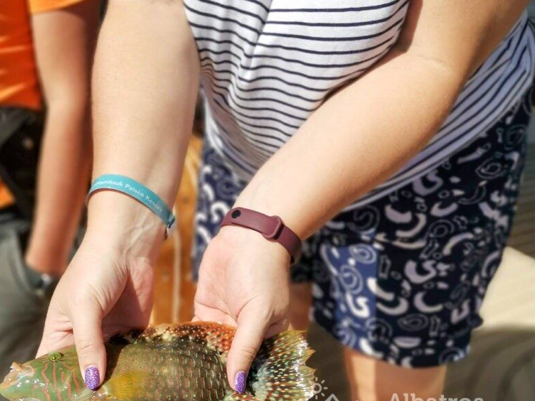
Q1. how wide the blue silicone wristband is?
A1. About 12 millimetres, judging by the image.

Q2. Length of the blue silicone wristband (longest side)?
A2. Approximately 63 millimetres.

